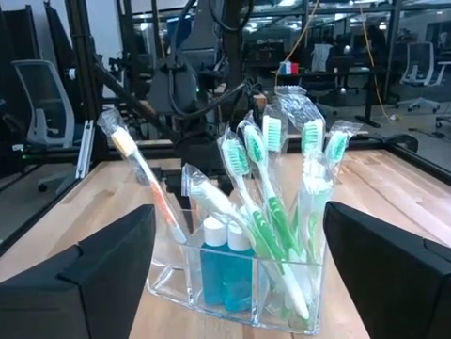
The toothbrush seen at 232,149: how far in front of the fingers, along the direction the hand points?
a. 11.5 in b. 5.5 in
b
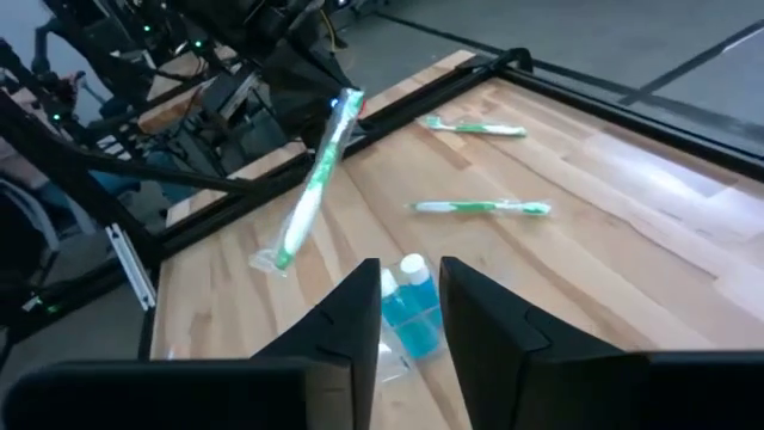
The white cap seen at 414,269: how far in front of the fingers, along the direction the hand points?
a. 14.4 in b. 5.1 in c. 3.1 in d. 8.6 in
d
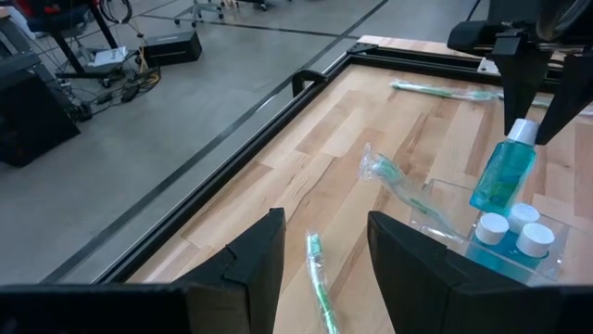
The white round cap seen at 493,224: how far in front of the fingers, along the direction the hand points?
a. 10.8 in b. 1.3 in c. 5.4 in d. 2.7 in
c
